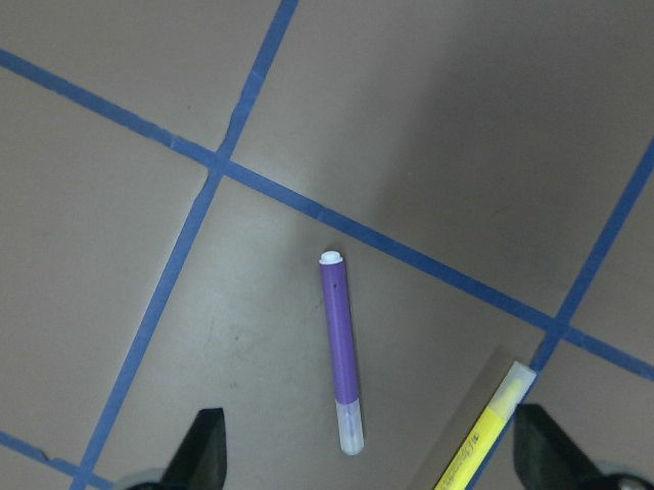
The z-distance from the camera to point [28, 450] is 33 centimetres.
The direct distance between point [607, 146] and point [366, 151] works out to 15 centimetres.
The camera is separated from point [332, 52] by 28 centimetres.
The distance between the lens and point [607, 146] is 29 centimetres.
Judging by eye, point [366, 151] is 29 centimetres from the camera.
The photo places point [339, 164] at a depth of 29 centimetres.
